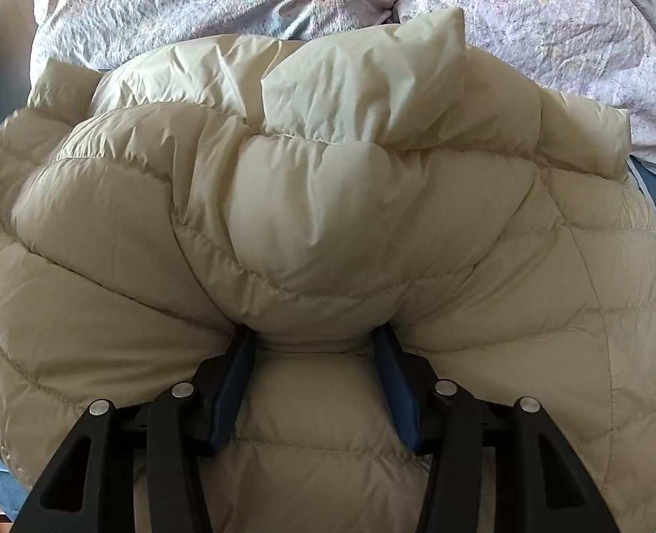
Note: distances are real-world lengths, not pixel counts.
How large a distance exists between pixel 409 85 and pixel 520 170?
59mm

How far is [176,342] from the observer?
94 millimetres

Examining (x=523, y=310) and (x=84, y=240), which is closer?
(x=84, y=240)

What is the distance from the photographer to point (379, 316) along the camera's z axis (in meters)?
0.103

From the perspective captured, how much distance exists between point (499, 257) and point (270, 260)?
3.24 inches

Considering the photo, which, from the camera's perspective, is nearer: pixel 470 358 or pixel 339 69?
pixel 339 69

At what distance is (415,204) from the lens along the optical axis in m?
0.085

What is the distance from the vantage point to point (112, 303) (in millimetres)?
80

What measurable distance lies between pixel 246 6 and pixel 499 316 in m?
0.357

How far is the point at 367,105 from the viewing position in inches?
2.96

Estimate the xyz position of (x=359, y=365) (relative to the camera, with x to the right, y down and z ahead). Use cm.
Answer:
(1.3, 3.9, 11.2)

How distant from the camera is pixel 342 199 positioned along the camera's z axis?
79 millimetres

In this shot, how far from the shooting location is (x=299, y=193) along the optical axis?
82mm

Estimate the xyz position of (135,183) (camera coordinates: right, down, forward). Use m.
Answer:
(-0.067, -0.029, 0.084)

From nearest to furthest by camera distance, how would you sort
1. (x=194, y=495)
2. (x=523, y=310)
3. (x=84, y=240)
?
(x=194, y=495) < (x=84, y=240) < (x=523, y=310)

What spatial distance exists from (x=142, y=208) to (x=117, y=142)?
0.032 meters

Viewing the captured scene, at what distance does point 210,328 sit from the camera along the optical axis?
0.353ft
